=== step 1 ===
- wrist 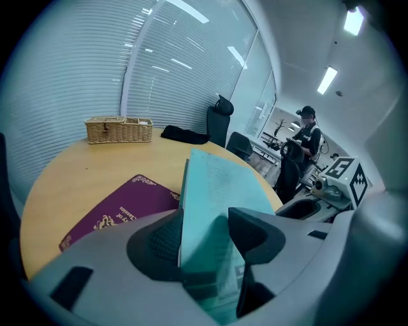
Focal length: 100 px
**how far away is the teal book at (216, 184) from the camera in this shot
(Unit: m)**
Roughly 0.119 meters.

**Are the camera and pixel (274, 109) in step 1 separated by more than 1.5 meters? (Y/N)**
Y.

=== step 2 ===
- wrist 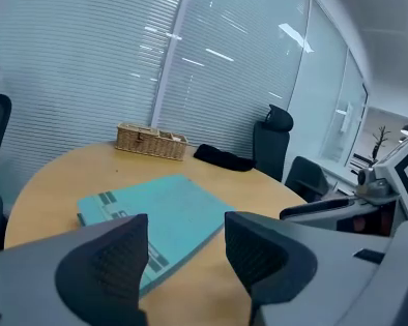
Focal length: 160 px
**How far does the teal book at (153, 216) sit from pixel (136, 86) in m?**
Roughly 0.689 meters.

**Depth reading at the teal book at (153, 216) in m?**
Roughly 0.230 meters.

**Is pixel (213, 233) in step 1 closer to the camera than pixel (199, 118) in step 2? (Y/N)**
Y.

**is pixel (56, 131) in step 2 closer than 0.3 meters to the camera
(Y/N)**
N.

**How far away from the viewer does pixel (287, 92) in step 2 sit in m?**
Roughly 1.148 meters.

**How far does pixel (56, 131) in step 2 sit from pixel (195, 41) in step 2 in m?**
Roughly 0.879 meters.

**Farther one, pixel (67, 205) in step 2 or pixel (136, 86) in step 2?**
Pixel (136, 86) in step 2.

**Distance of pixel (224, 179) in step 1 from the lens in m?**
Roughly 0.128 meters.

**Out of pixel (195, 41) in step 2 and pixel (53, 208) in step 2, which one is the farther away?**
Pixel (195, 41) in step 2.

